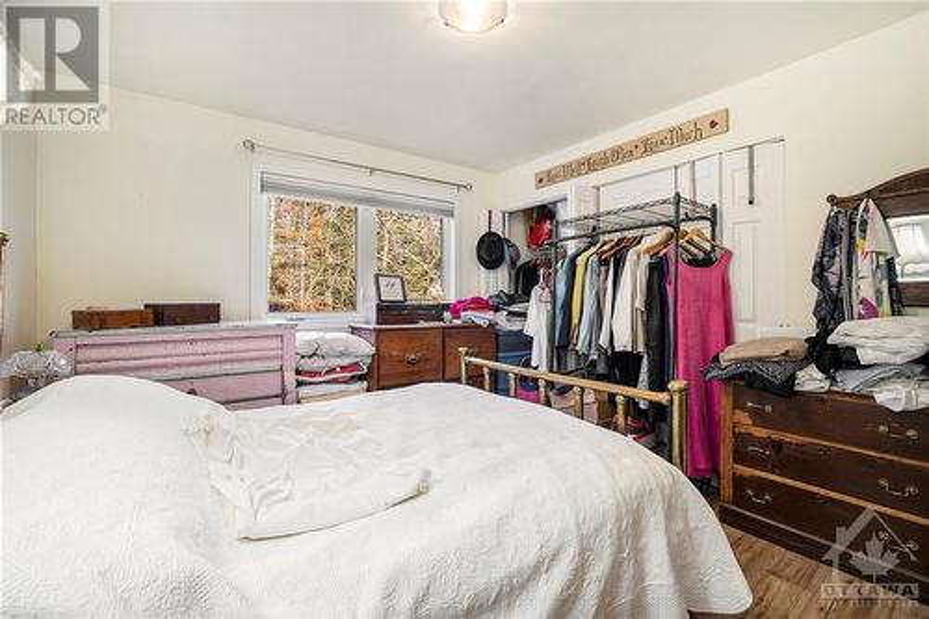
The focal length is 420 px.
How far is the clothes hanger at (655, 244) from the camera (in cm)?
232.0
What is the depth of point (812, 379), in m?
1.710
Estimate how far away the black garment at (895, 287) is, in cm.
182.1
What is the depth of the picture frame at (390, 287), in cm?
306.6
